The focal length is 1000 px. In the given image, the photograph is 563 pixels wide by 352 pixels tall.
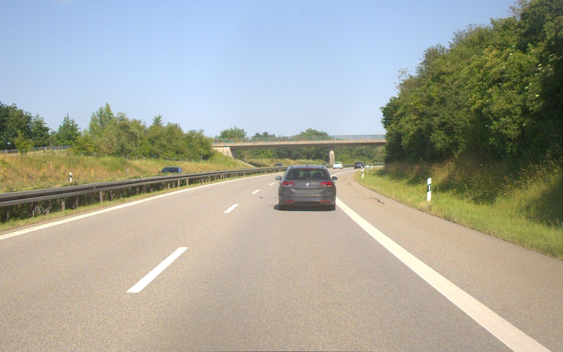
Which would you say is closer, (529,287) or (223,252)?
(529,287)

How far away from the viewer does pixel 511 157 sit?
45687 mm

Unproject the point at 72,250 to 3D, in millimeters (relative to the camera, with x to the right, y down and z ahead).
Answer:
(-3427, 1278, 16643)

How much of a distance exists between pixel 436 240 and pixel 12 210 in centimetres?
1069

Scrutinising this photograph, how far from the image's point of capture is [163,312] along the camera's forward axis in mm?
9887

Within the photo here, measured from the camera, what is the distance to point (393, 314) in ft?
33.0

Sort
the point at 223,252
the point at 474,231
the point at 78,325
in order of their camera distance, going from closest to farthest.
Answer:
the point at 78,325, the point at 223,252, the point at 474,231

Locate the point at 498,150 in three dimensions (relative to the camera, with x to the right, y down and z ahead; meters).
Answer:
(10.28, -1.01, 47.28)

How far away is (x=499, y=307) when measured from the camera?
1056cm

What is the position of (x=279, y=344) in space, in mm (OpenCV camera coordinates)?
(-4, 1422, 8367)

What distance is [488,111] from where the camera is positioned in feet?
154

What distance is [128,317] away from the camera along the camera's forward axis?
971 cm

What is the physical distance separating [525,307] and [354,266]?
13.6 feet

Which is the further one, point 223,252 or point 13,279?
point 223,252

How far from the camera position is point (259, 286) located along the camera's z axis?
480 inches

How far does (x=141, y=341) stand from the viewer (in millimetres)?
8311

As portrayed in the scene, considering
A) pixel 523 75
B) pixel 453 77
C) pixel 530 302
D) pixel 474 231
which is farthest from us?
pixel 453 77

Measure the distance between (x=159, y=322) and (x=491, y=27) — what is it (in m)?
65.4

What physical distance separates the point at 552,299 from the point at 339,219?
574 inches

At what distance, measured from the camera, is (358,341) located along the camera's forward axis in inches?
339

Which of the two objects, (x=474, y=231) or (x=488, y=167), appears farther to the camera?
(x=488, y=167)

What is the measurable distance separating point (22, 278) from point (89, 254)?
3.23 metres

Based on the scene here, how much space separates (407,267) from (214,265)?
2.79m
